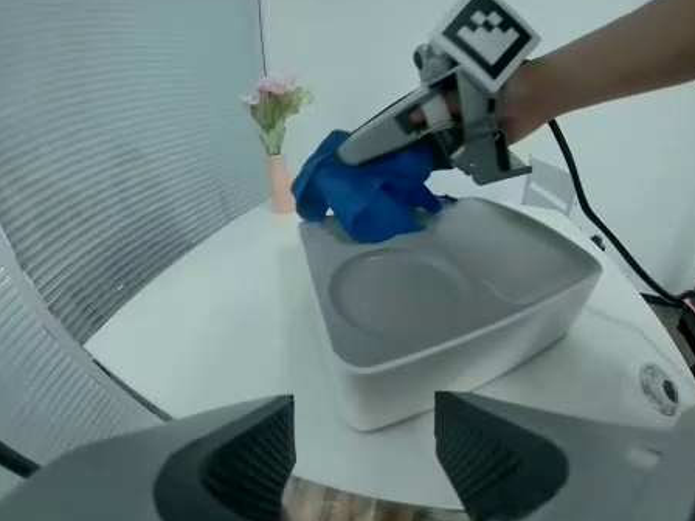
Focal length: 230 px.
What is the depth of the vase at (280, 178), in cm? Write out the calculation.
Physical size ~ 12.5 cm
Edge pixels: (278, 155), (283, 213)
Size in the image = sqrt((283 - 278)**2 + (213 - 155)**2) = 58 px
Depth = focal length * physical size / size in the image = 230 * 12.5 / 58 = 49.6 cm
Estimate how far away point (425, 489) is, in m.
0.121
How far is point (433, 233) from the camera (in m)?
0.224
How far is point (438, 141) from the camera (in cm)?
20.7
